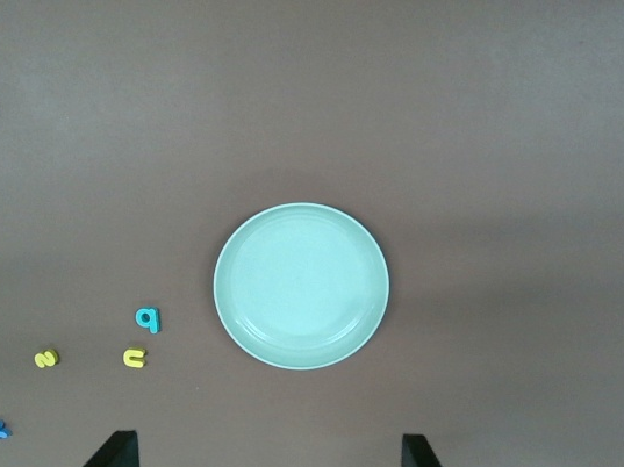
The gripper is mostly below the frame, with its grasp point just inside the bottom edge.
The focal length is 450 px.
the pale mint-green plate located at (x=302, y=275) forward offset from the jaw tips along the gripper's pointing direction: 0.37 m.
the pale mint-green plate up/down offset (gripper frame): Up 0.02 m.
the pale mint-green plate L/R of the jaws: Right.
